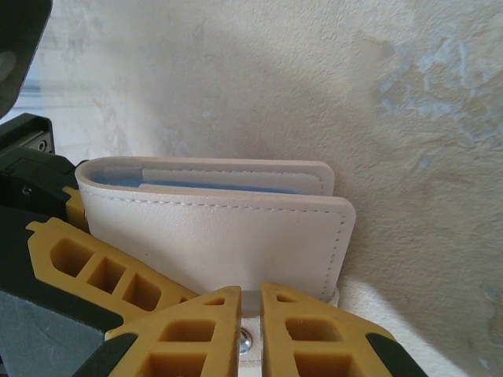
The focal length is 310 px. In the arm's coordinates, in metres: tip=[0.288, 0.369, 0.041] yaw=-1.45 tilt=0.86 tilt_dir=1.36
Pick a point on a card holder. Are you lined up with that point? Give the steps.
Card holder: pixel (214, 224)
Going straight down, the gripper lands at: (255, 296)
Offset right in the image ≈ -0.004 m
Offset up in the image ≈ 0.025 m
Image right, in the arm's axes = (cos(yaw), sin(yaw)) = (cos(-1.45), sin(-1.45)) = (0.121, -0.993)
Image up, in the arm's axes = (-sin(yaw), cos(yaw)) = (0.993, 0.121)
Move = offset right * image right + offset up * image up = -0.004 * (0.121, -0.993) + 0.025 * (0.993, 0.121) = (0.024, 0.007) m
Goal = tip + move = (0.288, 0.369) + (0.024, 0.007) = (0.312, 0.376) m
Length of the move = sqrt(0.024^2 + 0.007^2) = 0.025 m
Lined up (within 0.02 m)? 0.025 >= 0.02, so no
